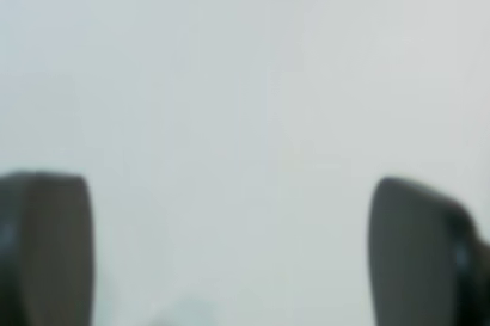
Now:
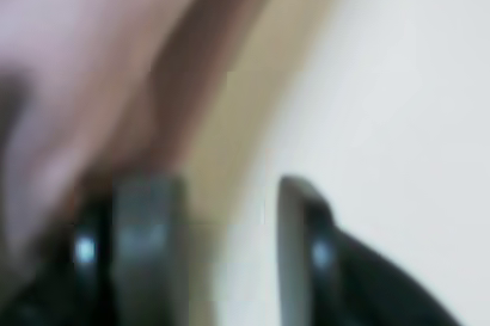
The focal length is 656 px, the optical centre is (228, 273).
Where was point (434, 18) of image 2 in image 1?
out of view
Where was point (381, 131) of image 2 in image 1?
out of view
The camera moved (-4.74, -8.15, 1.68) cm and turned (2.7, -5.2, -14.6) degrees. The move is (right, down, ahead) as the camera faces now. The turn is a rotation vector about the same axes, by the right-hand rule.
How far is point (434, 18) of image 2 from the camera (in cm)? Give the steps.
Same point in image 1: out of view, so can't triangulate
Depth ~ 12.8 cm
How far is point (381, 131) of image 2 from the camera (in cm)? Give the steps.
Same point in image 1: out of view, so can't triangulate
Depth ~ 13.0 cm
